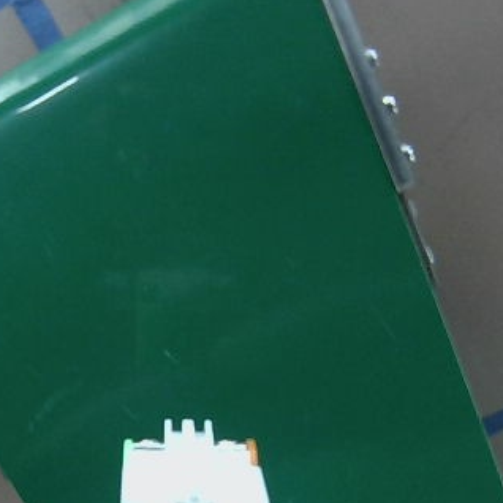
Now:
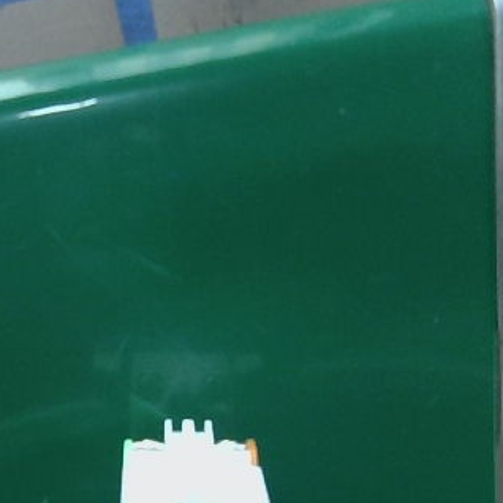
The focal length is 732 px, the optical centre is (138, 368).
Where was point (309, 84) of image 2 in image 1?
[172, 46]
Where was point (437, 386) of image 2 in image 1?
[362, 254]
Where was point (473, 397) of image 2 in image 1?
[396, 254]
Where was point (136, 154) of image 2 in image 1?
[58, 145]
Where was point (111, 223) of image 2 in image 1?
[57, 206]
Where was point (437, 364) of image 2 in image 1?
[355, 236]
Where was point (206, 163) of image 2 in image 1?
[113, 135]
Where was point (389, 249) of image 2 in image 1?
[283, 155]
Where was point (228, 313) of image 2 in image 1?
[172, 248]
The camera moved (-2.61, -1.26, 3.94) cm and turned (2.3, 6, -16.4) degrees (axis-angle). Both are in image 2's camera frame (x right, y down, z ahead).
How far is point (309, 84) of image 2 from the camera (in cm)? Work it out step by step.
Same point in image 1: (172, 46)
Lens distortion: small
Corrected for the turn = (172, 46) rotated by (-2.3, -6, 16.4) degrees = (180, 93)
Shift in x = 180 − 309 = -129 px
Pixels from centre = 180 − 138 = 42 px
Depth = (focal length × move right − pixels from centre × move ahead) / shift = (732 × (-2.61) − 42 × 3.94) / (-129) = (-1910.52 − 165.48) / (-129) = -2076 / (-129) = 16.1 cm
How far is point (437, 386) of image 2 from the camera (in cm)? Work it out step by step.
Same point in image 1: (362, 254)
Lens distortion: small
Corrected for the turn = (362, 254) rotated by (-2.3, -6, 16.4) degrees = (299, 341)
Shift in x = 299 − 437 = -138 px
Pixels from centre = 299 − 138 = 161 px
Depth = (focal length × move right − pixels from centre × move ahead) / shift = (732 × (-2.61) − 161 × 3.94) / (-138) = (-1910.52 − 634.34) / (-138) = -2544.86 / (-138) = 18.4 cm
